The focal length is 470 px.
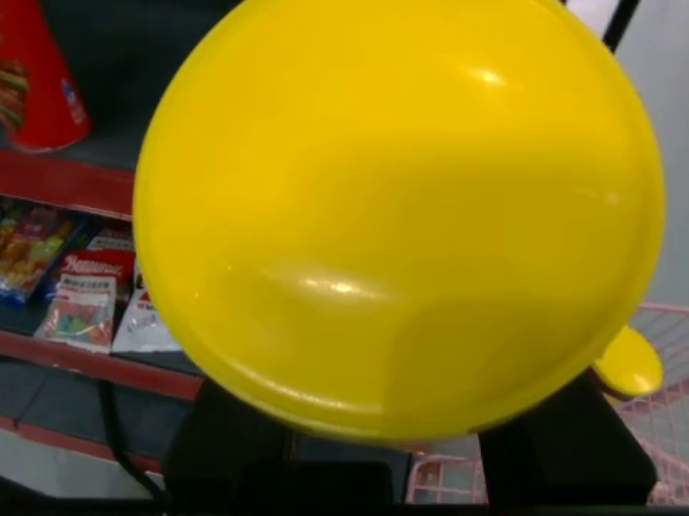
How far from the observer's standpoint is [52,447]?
42.64 inches

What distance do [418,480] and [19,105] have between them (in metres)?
0.957

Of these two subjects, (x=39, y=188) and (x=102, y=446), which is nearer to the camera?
(x=39, y=188)

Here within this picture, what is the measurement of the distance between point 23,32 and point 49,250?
586 millimetres

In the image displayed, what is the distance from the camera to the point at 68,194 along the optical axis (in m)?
0.382

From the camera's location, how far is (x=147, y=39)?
512 millimetres

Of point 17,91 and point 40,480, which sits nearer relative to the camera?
point 17,91

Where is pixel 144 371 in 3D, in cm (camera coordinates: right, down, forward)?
(-30.7, 17.6, 71.6)

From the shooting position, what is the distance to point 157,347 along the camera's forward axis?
0.717 m

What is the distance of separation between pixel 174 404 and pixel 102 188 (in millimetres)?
823

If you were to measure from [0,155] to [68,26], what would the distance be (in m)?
0.227

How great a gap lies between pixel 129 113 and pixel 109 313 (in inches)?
16.59

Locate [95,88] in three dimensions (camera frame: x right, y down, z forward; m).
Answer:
(-0.238, -0.163, 0.446)

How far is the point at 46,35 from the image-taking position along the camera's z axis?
0.328 m

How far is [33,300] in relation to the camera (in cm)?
76.5

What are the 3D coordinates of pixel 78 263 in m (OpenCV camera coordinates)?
(-0.440, 0.009, 0.769)

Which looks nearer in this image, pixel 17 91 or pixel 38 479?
pixel 17 91

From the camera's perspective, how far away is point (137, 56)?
48.8 centimetres

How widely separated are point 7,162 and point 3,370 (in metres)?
0.964

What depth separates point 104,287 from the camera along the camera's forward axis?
0.740 meters

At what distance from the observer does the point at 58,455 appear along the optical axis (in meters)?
1.075
